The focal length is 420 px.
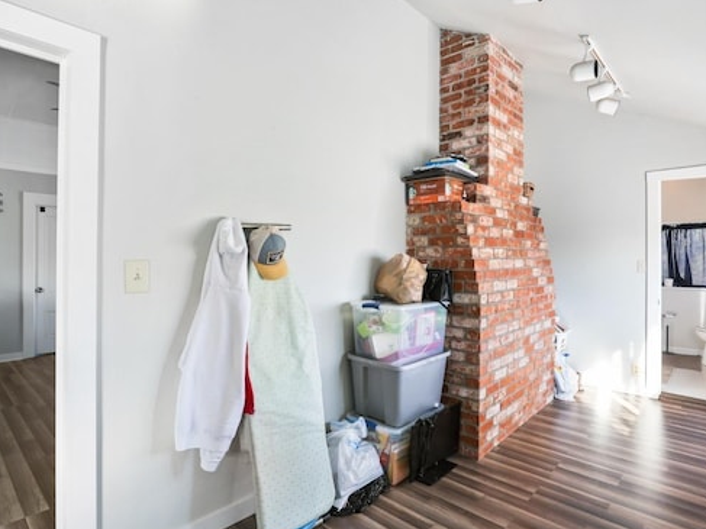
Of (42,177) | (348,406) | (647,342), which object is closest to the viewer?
(348,406)

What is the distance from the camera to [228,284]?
1.87 metres

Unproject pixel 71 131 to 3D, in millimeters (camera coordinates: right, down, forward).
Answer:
(-1029, -488, 1584)

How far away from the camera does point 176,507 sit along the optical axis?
6.13ft

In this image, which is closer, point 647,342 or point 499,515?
point 499,515

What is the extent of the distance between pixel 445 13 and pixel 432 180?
124cm

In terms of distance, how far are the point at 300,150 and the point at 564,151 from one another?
3253 mm

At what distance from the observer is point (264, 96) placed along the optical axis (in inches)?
86.2

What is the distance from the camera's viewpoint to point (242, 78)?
82.7 inches

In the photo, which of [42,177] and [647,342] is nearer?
[647,342]

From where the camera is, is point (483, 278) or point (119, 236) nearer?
point (119, 236)

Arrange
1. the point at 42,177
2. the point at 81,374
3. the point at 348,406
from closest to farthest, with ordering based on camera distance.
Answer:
1. the point at 81,374
2. the point at 348,406
3. the point at 42,177

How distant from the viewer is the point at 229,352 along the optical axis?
6.12ft

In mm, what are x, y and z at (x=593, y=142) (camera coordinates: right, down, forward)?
(2429, -1224, 4144)

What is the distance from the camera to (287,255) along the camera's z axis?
90.1 inches

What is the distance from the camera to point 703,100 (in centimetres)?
286

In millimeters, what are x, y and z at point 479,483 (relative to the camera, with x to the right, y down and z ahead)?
(733, 1268, 2371)

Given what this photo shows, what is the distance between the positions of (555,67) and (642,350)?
8.88 feet

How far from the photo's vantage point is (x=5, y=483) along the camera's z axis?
96.1 inches

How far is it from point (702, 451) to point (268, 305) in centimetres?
302

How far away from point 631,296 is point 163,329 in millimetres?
4084

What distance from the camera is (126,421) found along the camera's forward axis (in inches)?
68.0

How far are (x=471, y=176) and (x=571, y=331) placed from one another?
239 cm
